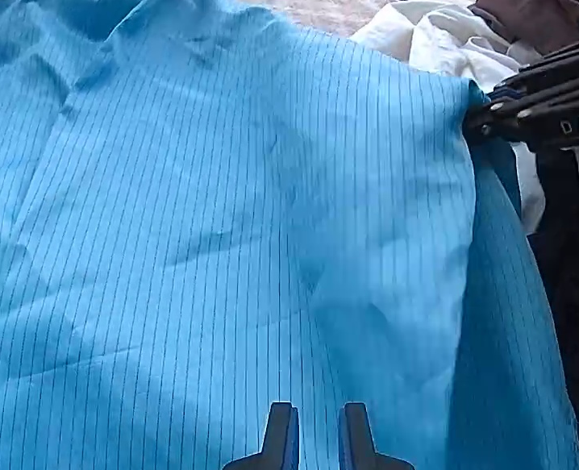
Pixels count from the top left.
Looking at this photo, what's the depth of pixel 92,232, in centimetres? 22.1
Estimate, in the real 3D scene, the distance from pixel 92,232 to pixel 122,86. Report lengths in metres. 0.105
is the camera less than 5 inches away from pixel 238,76 Nope
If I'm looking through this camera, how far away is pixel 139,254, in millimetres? 218
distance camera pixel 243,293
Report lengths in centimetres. 21.3
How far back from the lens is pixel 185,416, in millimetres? 176
